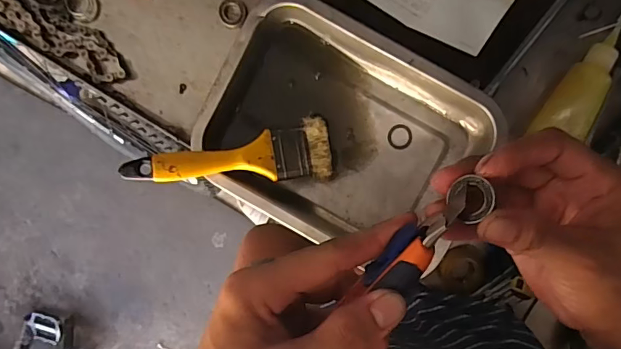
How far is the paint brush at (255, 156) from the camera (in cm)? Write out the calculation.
Edges: (119, 167), (333, 161)
Real size across the view ~ 19.6 cm
Apparent size = sqrt((333 - 119)**2 + (167 - 161)**2) = 214 px
Focal length ~ 460 px
Depth = focal length * real size / apparent size = 460 * 19.6 / 214 = 42.1 cm
